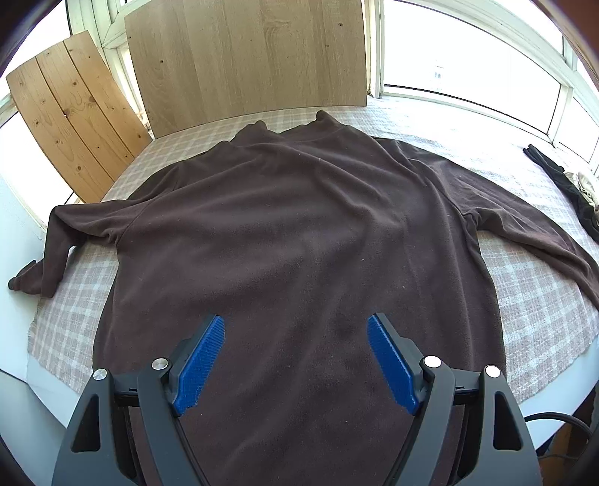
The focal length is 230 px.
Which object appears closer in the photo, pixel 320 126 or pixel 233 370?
pixel 233 370

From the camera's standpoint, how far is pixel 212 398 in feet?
0.478

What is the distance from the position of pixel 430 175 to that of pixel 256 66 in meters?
0.428

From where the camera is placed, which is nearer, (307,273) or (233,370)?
(233,370)

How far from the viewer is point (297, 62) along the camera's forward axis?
38.1 cm

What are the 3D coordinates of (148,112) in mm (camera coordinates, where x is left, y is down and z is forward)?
(393, -367, 439)

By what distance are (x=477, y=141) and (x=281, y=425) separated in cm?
59.4

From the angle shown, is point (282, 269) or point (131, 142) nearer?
point (282, 269)

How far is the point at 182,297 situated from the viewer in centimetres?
19.7

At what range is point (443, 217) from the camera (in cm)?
21.6

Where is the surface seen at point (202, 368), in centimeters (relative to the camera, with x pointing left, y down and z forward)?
(3.9, 5.0, 8.2)

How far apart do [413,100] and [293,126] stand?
15.52 inches

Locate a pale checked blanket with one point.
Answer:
(531,299)

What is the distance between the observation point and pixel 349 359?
0.515 feet

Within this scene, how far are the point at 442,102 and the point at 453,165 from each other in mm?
408

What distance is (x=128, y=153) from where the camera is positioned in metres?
0.427

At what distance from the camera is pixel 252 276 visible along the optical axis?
0.205 m

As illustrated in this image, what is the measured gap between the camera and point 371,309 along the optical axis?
0.178 m
